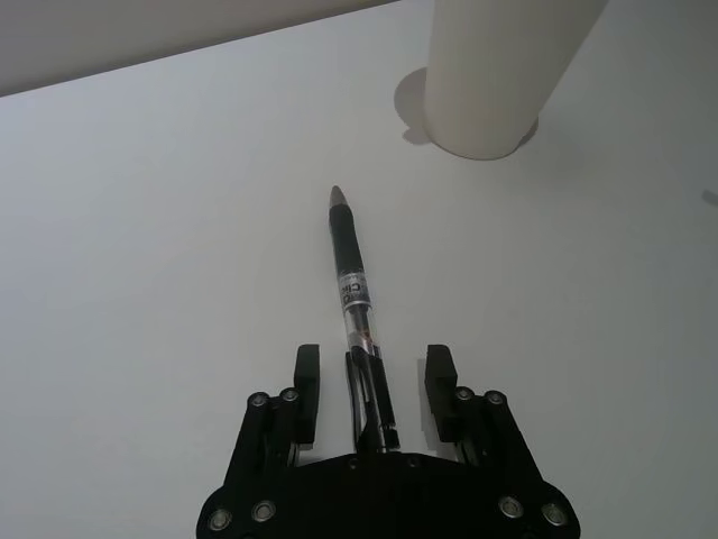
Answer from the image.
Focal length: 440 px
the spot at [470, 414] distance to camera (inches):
6
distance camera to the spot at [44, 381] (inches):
7
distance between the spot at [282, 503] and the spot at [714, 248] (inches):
10
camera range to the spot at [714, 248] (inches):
9
